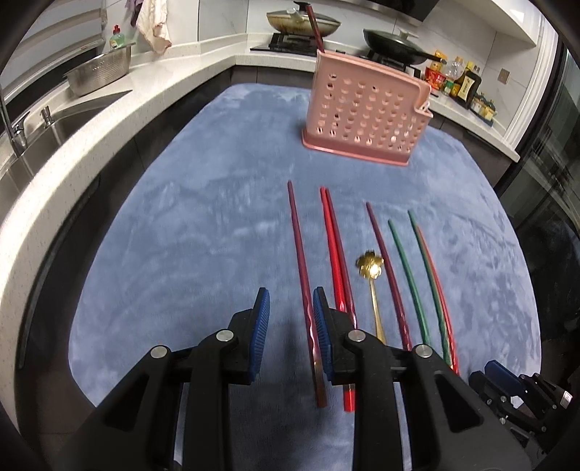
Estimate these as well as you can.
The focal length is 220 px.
> So which is further, pixel column 190, row 172 or pixel column 294, row 422?
Pixel column 190, row 172
> between pixel column 403, row 139 and pixel column 373, row 279 which is further from camera
Pixel column 403, row 139
> Pixel column 125, row 367 nearer to the lens than pixel column 370, row 57?
Yes
> How distant is pixel column 403, row 139 from pixel column 125, row 367, in cm? Round it.
About 44 cm
> What is the distance between the camera and pixel column 111, row 144, in cm? Round it.
About 22 cm
